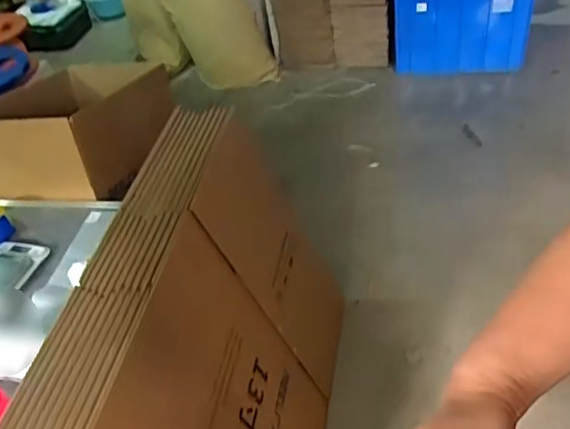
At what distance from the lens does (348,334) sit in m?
1.652

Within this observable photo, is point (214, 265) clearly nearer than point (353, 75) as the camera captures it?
Yes

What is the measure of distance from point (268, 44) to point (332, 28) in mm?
428

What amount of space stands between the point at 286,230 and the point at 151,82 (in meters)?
0.637

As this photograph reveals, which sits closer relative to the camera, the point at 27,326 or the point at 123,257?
the point at 123,257

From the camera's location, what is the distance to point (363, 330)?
1.648 metres

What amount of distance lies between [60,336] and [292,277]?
864 mm

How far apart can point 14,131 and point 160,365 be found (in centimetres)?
82.8

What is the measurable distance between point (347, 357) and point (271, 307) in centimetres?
27.4

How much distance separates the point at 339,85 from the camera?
7.474 feet

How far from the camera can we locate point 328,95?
2.221 meters

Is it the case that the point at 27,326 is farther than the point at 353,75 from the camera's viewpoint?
No

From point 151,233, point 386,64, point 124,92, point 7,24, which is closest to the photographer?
point 151,233

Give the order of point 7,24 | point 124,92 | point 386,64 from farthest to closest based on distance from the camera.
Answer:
point 386,64 > point 7,24 > point 124,92

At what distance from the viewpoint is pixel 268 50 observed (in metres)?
2.775

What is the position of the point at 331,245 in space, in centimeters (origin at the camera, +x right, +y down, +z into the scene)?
(13.9, 9.4, 171.0)

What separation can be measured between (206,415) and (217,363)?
106mm

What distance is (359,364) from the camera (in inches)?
63.36

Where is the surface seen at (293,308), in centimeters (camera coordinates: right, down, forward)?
(2.4, 26.9, 162.0)

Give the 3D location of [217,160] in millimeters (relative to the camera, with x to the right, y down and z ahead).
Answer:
(-168, -132, 1498)

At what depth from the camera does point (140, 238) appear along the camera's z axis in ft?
3.432

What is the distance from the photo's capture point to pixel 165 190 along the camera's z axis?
3.615 ft

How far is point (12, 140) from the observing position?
1.484 meters
